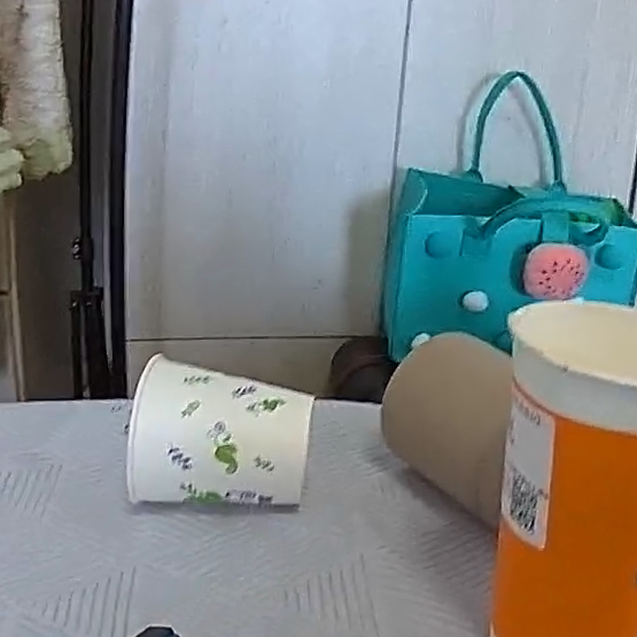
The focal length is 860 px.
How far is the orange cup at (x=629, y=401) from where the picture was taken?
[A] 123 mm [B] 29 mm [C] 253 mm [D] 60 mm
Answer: C
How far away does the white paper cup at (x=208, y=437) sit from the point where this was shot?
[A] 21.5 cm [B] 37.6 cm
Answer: B
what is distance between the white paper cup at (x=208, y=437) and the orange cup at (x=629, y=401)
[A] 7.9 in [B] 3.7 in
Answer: A
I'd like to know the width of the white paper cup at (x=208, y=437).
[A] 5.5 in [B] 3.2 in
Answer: B
